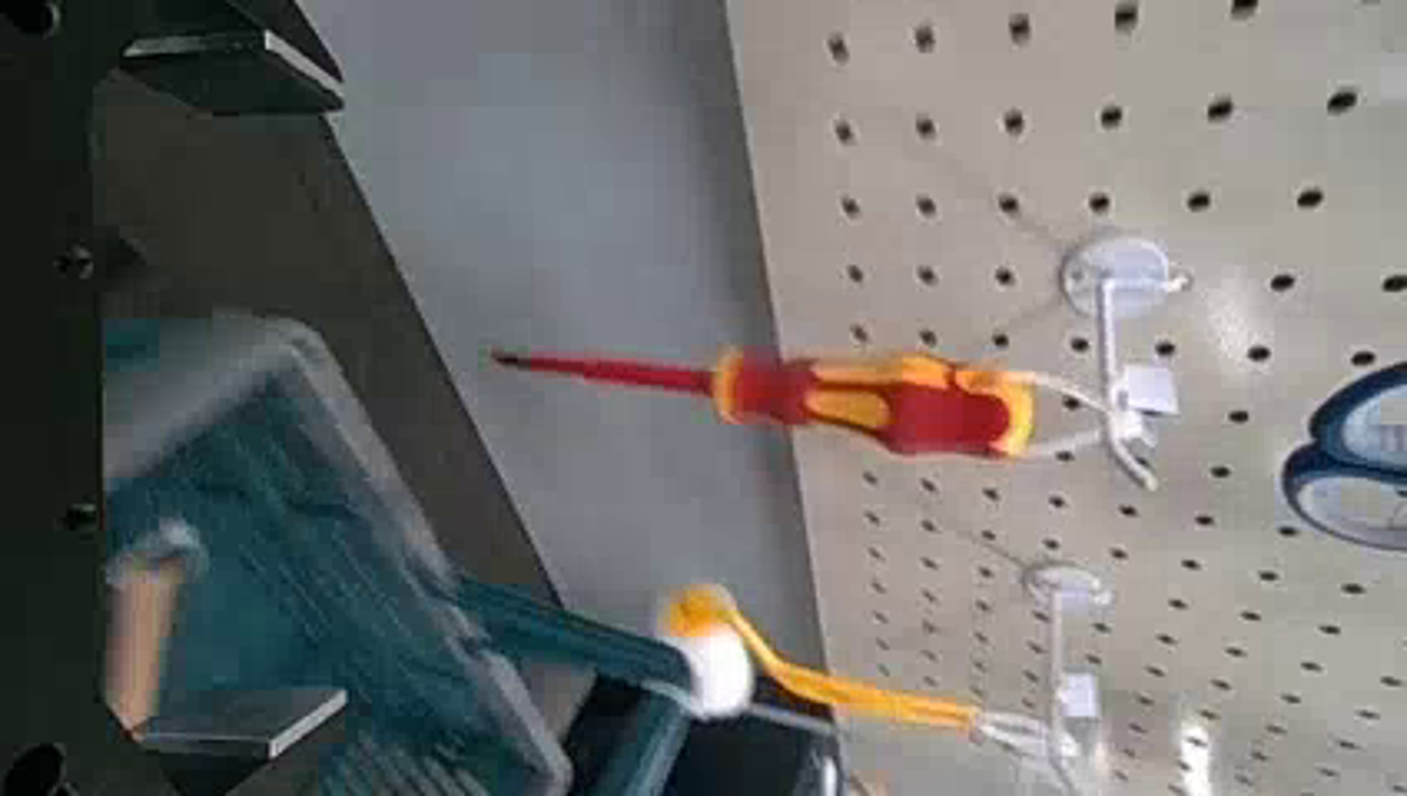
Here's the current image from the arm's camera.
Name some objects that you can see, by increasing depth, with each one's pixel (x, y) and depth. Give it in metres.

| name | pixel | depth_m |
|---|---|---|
| white pegboard hook | [1110, 280] | 0.257 |
| beige pegboard | [927, 174] | 0.261 |
| white pegboard hook | [1060, 588] | 0.361 |

